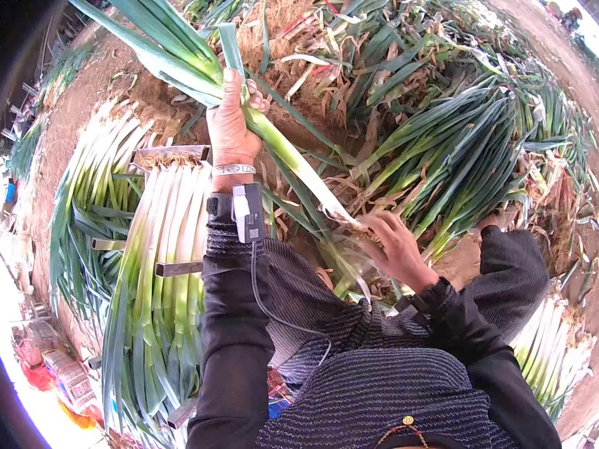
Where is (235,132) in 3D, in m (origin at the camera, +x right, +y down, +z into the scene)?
(-0.085, -0.117, 0.272)

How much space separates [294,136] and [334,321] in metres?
0.691

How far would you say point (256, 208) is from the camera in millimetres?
267

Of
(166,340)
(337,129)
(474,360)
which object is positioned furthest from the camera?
(337,129)

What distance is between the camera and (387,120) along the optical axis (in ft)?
2.377

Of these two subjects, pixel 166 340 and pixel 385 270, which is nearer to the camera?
pixel 385 270

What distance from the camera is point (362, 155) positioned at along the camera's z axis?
775 mm

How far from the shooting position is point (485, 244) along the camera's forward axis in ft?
1.752

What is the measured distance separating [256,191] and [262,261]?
101mm

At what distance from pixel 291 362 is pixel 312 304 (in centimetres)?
11.8

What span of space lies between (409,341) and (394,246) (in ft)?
0.622

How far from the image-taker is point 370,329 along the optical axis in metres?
0.391

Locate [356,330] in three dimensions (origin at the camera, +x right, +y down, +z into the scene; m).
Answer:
(0.102, 0.195, 0.384)

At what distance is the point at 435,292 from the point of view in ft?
1.030

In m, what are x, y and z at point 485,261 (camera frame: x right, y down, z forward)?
(0.509, 0.101, 0.479)

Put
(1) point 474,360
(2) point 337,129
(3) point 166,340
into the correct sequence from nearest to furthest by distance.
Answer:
1. (1) point 474,360
2. (3) point 166,340
3. (2) point 337,129

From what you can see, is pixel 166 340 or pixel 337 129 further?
pixel 337 129

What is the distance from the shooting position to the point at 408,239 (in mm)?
353

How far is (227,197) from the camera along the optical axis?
290mm

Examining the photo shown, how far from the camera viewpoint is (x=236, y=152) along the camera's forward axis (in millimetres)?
283

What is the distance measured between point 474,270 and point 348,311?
25.02 inches

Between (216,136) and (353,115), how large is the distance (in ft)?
2.199
